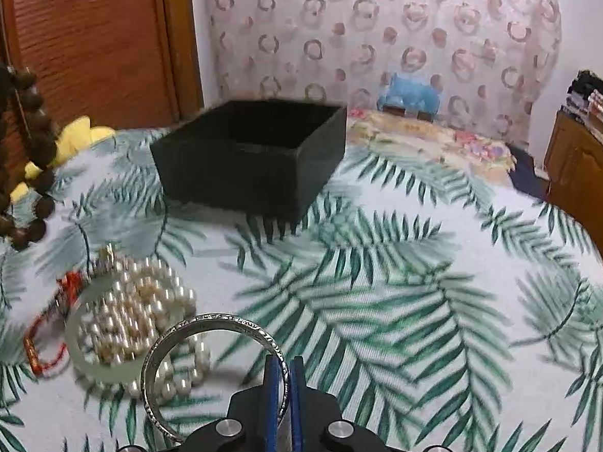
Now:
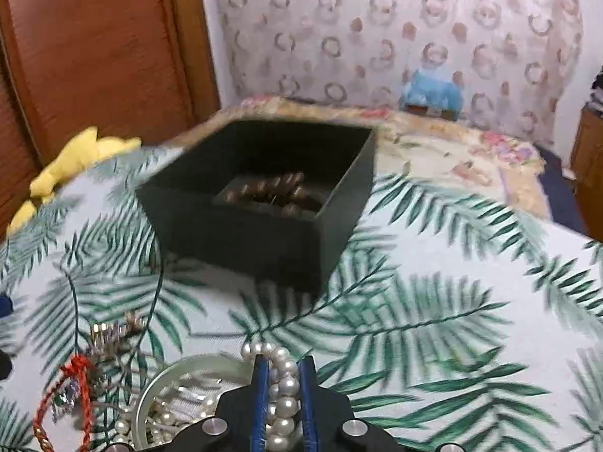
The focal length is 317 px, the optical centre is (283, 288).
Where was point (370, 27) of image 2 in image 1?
[352, 32]
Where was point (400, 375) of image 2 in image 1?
[365, 276]
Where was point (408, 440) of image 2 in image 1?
[375, 322]
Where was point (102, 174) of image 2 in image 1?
[103, 150]
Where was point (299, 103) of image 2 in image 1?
hidden
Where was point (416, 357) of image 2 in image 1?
[378, 265]
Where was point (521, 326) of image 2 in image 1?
[469, 250]
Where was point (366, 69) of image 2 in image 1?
[346, 72]
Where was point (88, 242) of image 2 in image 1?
[96, 199]
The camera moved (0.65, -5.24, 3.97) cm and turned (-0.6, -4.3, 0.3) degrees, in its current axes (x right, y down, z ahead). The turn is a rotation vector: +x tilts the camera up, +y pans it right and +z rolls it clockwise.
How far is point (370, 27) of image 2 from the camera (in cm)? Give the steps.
Match in image 1: (352, 32)
Lens distortion: too large to triangulate
Depth by eye ≈ 133.5 cm
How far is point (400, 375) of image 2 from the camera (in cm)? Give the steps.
Match in image 1: (365, 276)
Lens distortion: too large to triangulate
Depth by eye ≈ 14.3 cm
